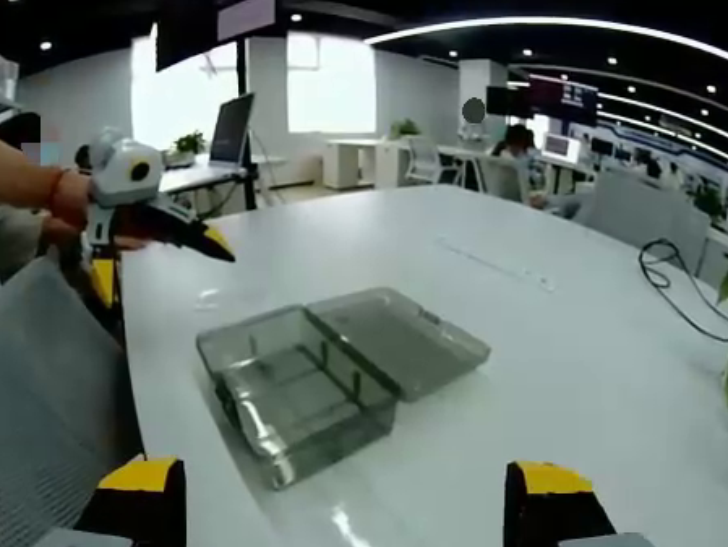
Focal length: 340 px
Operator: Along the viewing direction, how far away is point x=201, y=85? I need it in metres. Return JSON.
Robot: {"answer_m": 4.02}
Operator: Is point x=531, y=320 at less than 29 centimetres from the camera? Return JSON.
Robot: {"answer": false}
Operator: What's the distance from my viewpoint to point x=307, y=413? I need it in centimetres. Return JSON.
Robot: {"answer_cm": 27}
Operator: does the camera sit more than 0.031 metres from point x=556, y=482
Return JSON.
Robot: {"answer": true}
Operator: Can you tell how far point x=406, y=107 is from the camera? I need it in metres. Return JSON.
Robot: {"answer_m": 5.80}
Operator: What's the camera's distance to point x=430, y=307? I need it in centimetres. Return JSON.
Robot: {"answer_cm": 44}
